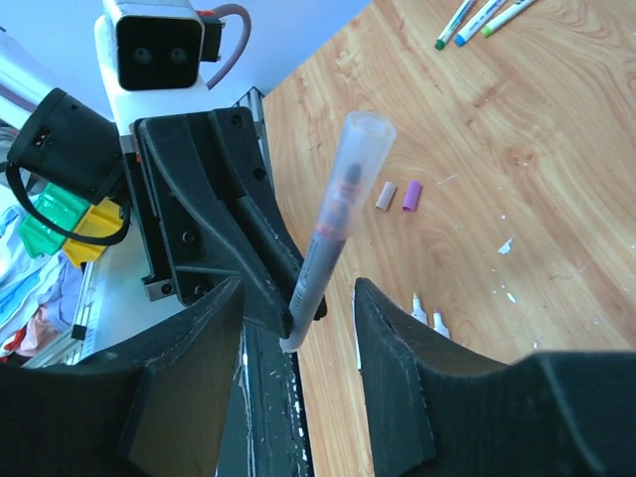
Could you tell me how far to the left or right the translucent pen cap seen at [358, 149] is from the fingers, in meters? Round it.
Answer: To be in line with the translucent pen cap seen at [358, 149], the fingertips should slide 0.02 meters to the right.
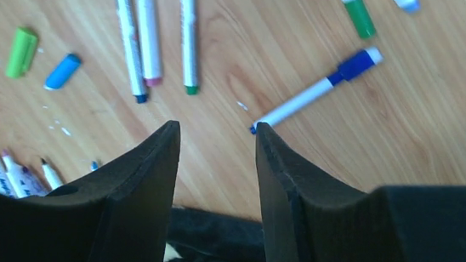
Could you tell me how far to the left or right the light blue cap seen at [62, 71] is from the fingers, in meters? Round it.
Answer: To be in line with the light blue cap seen at [62, 71], the fingertips should slide 0.13 meters to the left.
